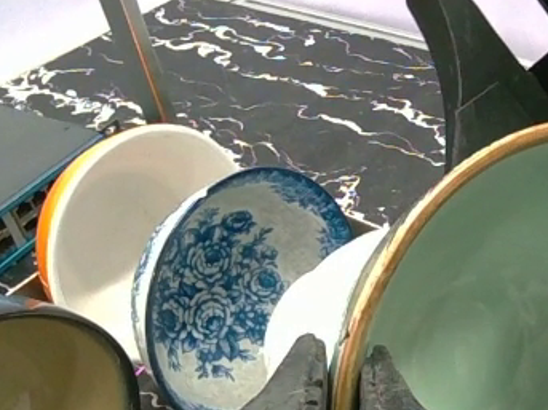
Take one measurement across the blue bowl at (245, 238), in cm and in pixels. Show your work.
True span: about 11.7 cm
Opposite edges: (161, 389), (290, 171)
Span in the image = sqrt((290 - 161)^2 + (389 - 171)^2) = 253 px
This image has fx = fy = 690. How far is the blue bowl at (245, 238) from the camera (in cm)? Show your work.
Depth = focal length * true span / span in the image = 690 * 11.7 / 253 = 31.9 cm
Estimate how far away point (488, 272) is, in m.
0.17
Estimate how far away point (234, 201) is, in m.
0.33
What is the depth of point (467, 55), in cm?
23.7
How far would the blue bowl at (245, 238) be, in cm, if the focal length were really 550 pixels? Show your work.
Depth = focal length * true span / span in the image = 550 * 11.7 / 253 = 25.4 cm
